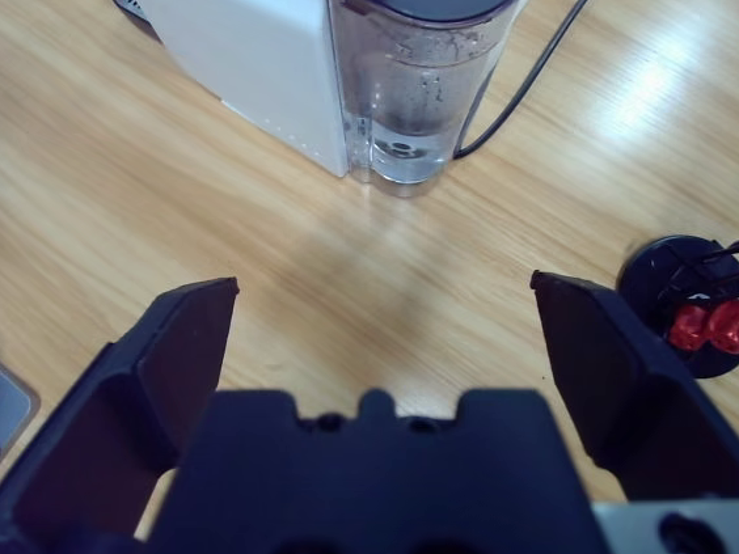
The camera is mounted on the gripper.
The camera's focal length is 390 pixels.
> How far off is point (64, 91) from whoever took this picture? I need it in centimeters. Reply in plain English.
The camera sees point (64, 91) at a depth of 34.6 cm.
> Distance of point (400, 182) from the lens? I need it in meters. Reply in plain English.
Measured from the camera, point (400, 182) is 0.302 m away.
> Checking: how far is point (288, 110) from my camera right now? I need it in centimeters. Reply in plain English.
The distance between the lens and point (288, 110) is 27.5 cm.
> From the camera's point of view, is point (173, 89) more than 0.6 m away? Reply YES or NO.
NO
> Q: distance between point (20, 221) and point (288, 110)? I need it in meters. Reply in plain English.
The estimated distance from point (288, 110) to point (20, 221) is 0.243 m.
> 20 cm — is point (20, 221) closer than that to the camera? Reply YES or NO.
NO
